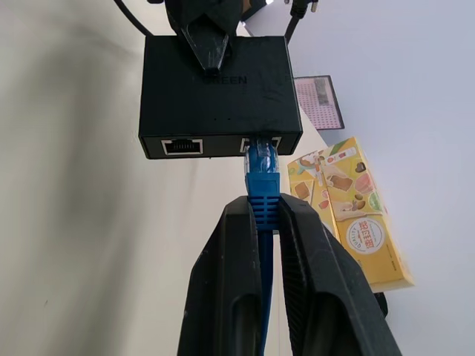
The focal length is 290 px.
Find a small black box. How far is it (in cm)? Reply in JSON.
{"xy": [197, 115], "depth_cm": 10.9}
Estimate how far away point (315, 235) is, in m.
0.072
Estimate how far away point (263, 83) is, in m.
0.117
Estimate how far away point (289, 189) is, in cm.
47.2
